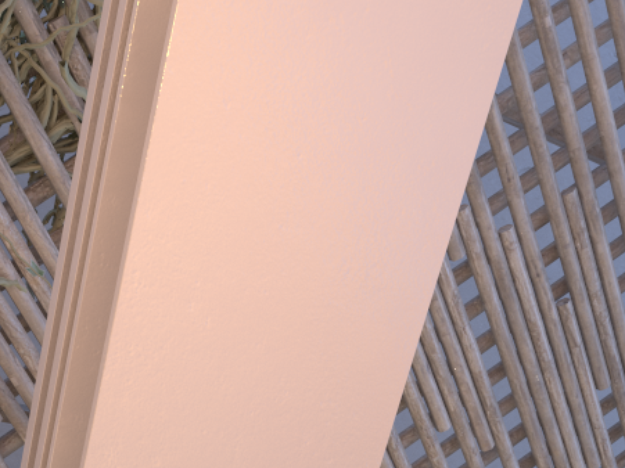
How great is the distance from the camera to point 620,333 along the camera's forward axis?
107 inches

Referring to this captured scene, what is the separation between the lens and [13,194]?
210cm

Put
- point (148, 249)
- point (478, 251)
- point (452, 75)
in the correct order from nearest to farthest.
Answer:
point (148, 249) → point (452, 75) → point (478, 251)

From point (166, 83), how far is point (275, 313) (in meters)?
0.10

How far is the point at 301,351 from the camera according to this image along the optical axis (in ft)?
1.91

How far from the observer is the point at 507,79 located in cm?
395

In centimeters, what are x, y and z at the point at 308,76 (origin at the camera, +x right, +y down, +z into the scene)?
(0, -6, 58)

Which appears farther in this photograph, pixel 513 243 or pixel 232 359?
pixel 513 243

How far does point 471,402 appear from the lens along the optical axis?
2.55 metres

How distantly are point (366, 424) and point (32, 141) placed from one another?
63.1 inches

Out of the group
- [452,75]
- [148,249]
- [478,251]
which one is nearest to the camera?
[148,249]

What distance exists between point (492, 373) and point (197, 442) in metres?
2.13

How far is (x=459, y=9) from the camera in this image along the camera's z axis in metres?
0.60

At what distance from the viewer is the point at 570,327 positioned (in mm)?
2639

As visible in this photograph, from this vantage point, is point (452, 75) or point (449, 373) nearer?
point (452, 75)

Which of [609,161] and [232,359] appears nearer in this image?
[232,359]

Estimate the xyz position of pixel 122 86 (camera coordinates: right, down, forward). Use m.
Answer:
(-0.09, -0.06, 0.63)

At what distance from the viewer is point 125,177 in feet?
2.07

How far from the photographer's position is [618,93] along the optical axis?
4090mm

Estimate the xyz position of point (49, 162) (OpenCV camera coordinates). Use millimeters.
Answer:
(-429, -101, 2123)

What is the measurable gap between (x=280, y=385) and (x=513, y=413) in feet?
11.8

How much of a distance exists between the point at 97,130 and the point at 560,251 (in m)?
2.06

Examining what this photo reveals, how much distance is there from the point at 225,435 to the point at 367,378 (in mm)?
77
